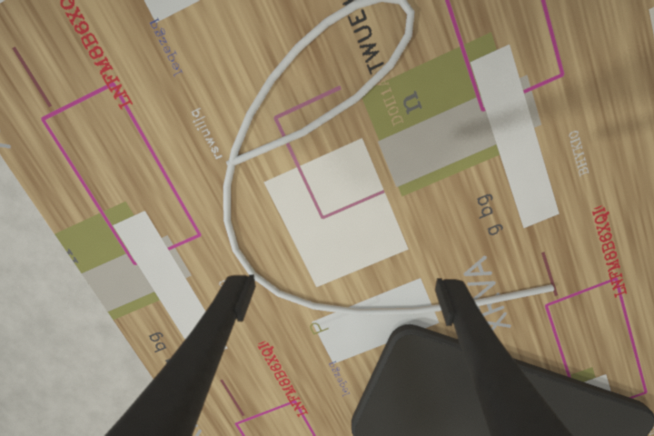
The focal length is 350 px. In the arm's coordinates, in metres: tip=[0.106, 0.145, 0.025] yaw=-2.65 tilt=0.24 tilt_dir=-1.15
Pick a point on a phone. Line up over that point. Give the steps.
Phone: at (447, 402)
Where the gripper would land: (343, 218)
Offset right in the image ~ 0.058 m
Offset up in the image ~ -0.101 m
Image right, in the arm's axes = (cos(yaw), sin(yaw)) = (cos(-2.65), sin(-2.65)) = (-0.882, -0.472)
Image up, in the arm's axes = (-sin(yaw), cos(yaw)) = (0.472, -0.882)
Move = offset right * image right + offset up * image up = 0.058 * (-0.882, -0.472) + (-0.101) * (0.472, -0.882) = (-0.099, 0.062) m
Target = tip + move = (0.106, 0.145) + (-0.099, 0.062) = (0.007, 0.207) m
Length of the move = sqrt((-0.099)**2 + 0.062**2) = 0.117 m
Lined up already (within 0.02 m)? 0.117 >= 0.02, so no
